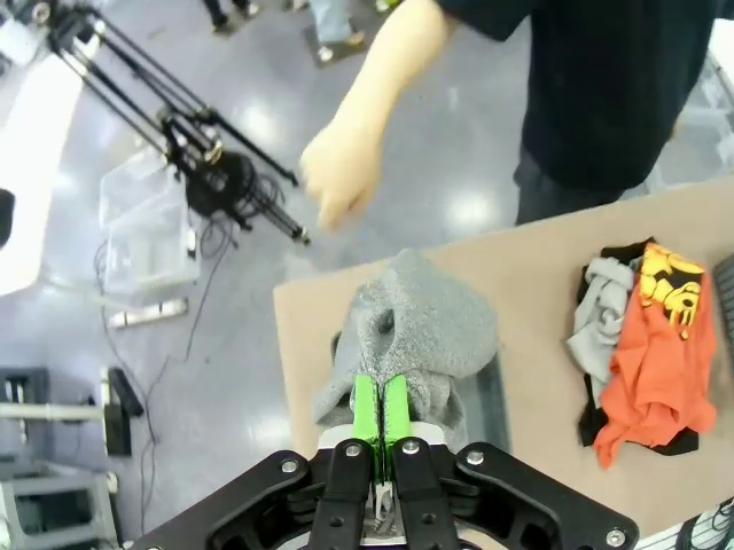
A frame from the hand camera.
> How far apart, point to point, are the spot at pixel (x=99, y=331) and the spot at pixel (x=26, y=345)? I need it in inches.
I'd say 33.7 in.
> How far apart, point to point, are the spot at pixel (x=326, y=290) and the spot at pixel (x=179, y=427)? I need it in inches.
I'd say 55.1 in.
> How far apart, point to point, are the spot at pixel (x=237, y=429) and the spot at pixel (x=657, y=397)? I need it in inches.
I'd say 62.0 in.
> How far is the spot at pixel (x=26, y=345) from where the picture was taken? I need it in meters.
It's about 2.103 m away.
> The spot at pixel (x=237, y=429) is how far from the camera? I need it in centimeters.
I'd say 161.9 cm.
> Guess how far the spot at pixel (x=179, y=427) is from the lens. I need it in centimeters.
Roughly 168.0 cm.
